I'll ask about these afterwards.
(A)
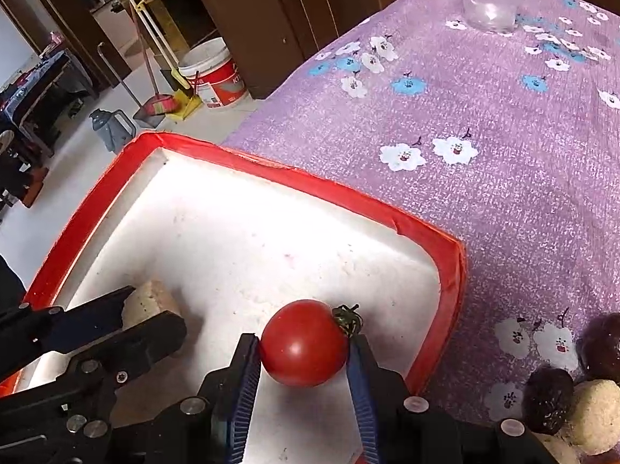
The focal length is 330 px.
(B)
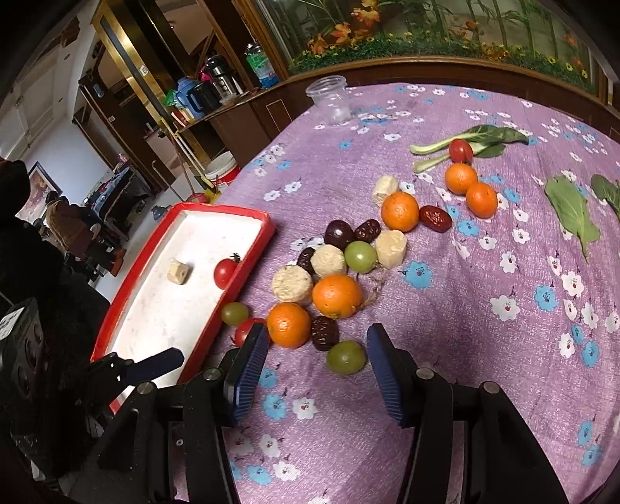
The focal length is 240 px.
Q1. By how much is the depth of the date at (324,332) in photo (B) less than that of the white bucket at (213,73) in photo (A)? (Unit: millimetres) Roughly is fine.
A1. 1277 mm

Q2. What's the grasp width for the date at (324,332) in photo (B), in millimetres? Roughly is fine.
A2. About 21 mm

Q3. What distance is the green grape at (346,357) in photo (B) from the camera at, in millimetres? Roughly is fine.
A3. About 151 mm

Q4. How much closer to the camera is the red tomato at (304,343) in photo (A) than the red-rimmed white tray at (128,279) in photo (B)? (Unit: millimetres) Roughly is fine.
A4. 173 mm

